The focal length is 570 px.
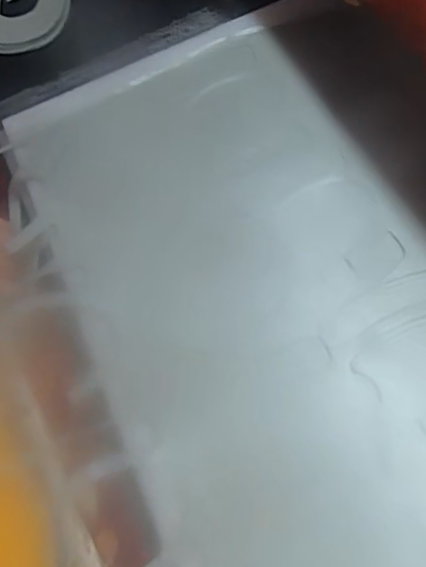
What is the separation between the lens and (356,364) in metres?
0.364

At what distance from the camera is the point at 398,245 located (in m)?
0.385

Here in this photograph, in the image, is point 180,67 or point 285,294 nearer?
point 285,294

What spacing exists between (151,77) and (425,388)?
0.988 ft

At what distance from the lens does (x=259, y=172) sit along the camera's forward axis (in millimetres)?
417

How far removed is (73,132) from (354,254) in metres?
0.231

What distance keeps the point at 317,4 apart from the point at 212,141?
136 millimetres

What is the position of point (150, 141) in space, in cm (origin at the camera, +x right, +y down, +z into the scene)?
(-4.8, -11.0, 43.3)

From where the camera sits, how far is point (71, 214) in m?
0.413

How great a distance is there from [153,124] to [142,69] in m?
0.047

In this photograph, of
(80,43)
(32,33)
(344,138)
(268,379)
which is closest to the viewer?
(268,379)

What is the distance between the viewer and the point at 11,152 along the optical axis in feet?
1.407

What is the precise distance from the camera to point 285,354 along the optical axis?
1.225 feet

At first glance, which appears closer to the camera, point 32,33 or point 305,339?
point 305,339

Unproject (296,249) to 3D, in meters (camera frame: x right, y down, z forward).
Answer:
(0.058, -0.024, 0.393)

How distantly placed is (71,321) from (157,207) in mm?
102

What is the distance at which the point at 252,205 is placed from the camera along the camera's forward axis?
1.347 feet

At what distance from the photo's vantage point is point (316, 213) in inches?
15.69

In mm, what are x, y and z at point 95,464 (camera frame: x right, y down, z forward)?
(-67, 102, 335)

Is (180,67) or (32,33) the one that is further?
(32,33)

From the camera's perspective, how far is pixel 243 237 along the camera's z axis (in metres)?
0.405

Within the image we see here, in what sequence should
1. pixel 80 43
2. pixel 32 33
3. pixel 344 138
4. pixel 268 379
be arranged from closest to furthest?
1. pixel 268 379
2. pixel 344 138
3. pixel 32 33
4. pixel 80 43

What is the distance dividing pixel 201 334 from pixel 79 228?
0.117 m
